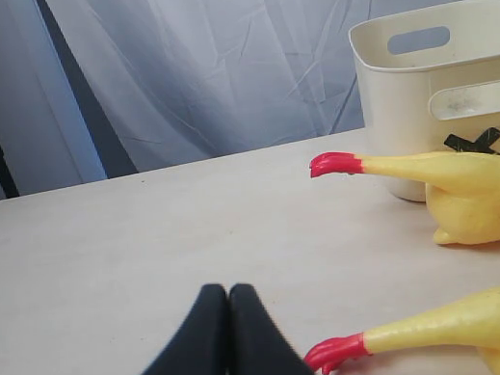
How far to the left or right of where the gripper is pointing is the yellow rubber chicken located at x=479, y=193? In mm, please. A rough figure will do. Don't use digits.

right by two hundred one millimetres

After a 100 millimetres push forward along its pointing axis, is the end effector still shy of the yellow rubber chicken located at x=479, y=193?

yes

